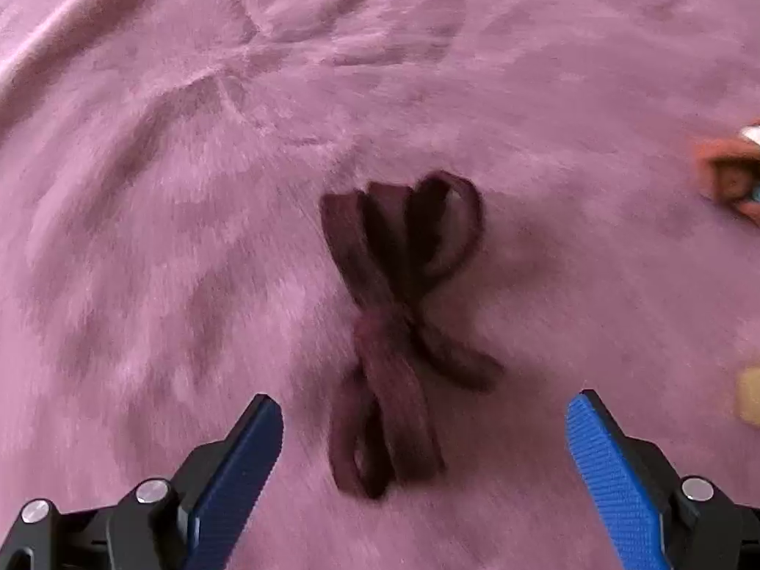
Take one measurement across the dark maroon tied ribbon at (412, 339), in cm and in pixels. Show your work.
Real size: about 9.2 cm
Edges: (407, 187), (418, 480)
Size in pixels = sqrt((418 - 407)^2 + (480 - 187)^2) = 293 px
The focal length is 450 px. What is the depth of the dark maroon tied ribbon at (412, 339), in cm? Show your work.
Depth = focal length * real size / size in pixels = 450 * 9.2 / 293 = 14.1 cm
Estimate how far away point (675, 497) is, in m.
0.07
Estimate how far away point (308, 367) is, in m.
0.14
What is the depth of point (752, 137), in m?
0.15
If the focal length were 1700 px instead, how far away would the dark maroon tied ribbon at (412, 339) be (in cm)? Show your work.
Depth = focal length * real size / size in pixels = 1700 * 9.2 / 293 = 53.4 cm
